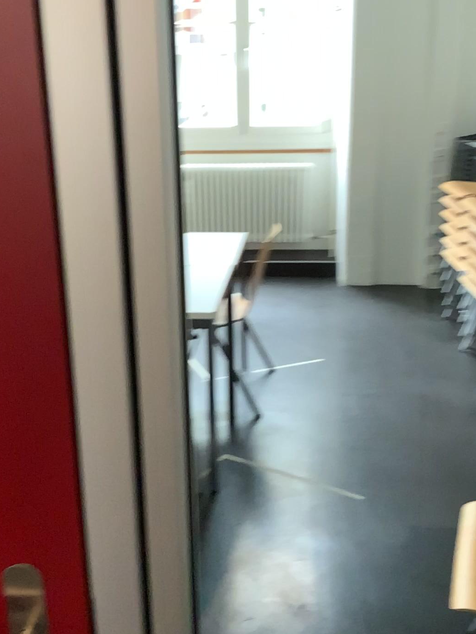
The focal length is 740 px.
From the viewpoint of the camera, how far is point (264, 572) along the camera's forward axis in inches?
95.0

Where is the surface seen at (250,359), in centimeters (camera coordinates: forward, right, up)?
(166, 3, -9)

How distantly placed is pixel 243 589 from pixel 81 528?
176 cm

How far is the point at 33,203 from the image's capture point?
23.4 inches

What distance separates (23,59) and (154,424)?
330 mm

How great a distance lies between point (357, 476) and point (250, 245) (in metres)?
1.49

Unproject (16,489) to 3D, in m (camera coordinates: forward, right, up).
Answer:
(0.70, -0.21, -0.16)

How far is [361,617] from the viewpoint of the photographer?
2.23 meters

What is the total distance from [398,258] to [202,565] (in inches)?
45.4

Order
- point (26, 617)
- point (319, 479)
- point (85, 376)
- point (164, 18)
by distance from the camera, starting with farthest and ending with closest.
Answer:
1. point (319, 479)
2. point (26, 617)
3. point (85, 376)
4. point (164, 18)

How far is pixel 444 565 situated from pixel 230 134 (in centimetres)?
160

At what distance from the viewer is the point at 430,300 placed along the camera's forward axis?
229 centimetres

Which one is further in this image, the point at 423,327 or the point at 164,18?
the point at 423,327

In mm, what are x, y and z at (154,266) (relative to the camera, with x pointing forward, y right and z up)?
(609, -70, 43)

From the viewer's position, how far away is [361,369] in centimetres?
233

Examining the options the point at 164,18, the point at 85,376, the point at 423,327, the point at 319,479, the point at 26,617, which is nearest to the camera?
the point at 164,18

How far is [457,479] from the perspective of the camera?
8.80ft

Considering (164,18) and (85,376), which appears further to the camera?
(85,376)

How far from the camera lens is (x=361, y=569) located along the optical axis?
2425 mm

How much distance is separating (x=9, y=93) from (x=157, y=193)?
14 cm

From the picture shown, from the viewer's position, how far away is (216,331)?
1524mm

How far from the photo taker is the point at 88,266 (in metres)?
0.61
